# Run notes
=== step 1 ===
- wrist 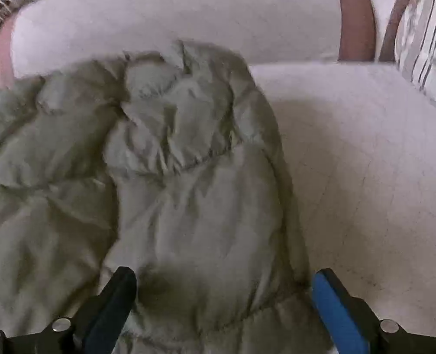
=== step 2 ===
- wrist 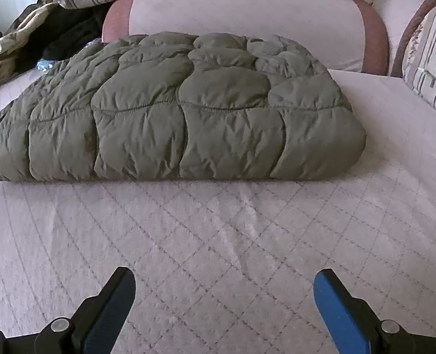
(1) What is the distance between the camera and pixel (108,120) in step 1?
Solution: 18.2cm
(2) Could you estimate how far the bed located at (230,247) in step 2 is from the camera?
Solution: 24.2cm
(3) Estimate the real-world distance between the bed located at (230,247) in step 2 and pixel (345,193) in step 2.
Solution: 15.5cm
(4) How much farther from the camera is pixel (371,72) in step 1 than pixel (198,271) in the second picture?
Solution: 19.4cm
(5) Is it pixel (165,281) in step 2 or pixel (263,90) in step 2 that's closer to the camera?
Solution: pixel (165,281) in step 2
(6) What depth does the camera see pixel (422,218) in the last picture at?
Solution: 25.5cm
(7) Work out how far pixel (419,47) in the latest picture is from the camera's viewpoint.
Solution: 52.7cm
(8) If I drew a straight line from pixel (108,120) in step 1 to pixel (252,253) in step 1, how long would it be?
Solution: 13.9cm
